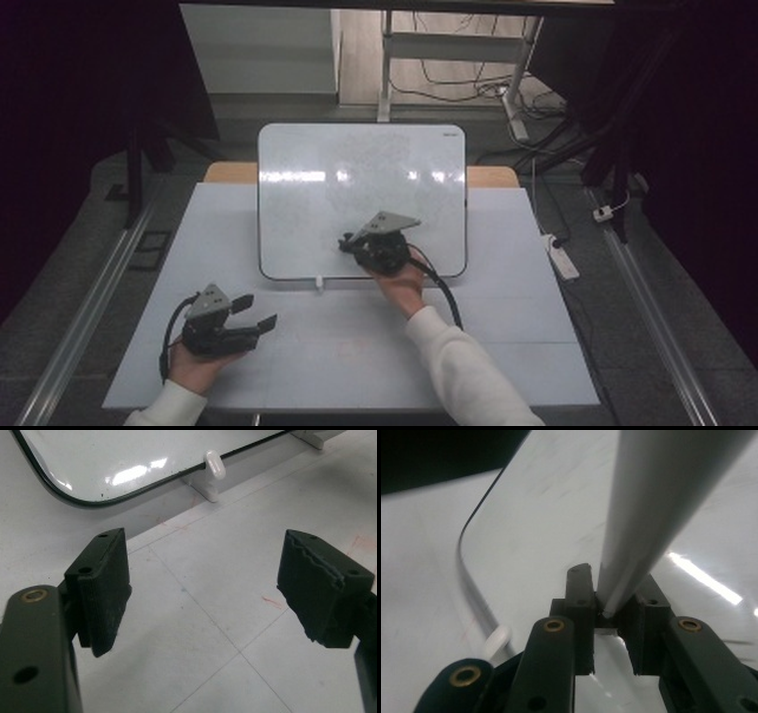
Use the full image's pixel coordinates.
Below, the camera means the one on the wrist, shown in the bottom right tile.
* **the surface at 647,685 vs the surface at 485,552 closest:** The surface at 647,685.
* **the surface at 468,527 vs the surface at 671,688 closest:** The surface at 671,688.
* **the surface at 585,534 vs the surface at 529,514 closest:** The surface at 585,534.
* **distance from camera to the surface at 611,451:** 15.1 centimeters.
